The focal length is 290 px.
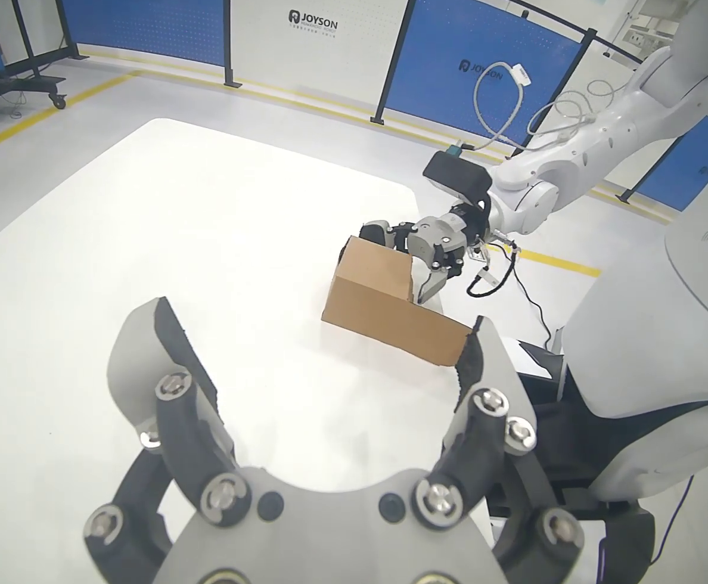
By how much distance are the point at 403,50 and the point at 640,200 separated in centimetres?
312.9

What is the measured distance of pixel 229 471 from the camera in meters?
0.062

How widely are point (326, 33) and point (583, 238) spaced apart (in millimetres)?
2637

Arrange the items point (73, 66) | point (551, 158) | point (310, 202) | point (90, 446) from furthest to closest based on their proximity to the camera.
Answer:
1. point (73, 66)
2. point (310, 202)
3. point (551, 158)
4. point (90, 446)

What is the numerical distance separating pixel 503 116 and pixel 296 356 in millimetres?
3330

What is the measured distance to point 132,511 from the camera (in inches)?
2.49

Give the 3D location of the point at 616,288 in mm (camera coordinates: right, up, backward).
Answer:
(309, 5, -339)

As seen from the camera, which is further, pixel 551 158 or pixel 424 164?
pixel 424 164

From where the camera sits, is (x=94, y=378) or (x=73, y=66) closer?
(x=94, y=378)

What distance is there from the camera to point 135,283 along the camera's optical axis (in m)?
0.309

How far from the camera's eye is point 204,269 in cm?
35.4

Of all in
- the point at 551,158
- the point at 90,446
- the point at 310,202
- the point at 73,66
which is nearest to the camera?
the point at 90,446

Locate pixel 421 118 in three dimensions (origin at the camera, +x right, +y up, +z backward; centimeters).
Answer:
(65.3, 167.3, -283.4)

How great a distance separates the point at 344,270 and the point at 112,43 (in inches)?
148.95

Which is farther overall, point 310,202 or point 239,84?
point 239,84

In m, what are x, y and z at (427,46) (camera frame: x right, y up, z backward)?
(0.615, 2.042, -2.404)

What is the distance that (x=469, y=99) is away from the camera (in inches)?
105.45

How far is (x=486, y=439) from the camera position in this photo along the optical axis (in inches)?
2.89

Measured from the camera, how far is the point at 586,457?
0.544 meters

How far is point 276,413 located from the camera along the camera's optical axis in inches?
10.45

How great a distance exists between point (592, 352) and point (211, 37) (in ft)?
11.223

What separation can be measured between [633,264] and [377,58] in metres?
2.925

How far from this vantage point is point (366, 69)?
254.4 centimetres
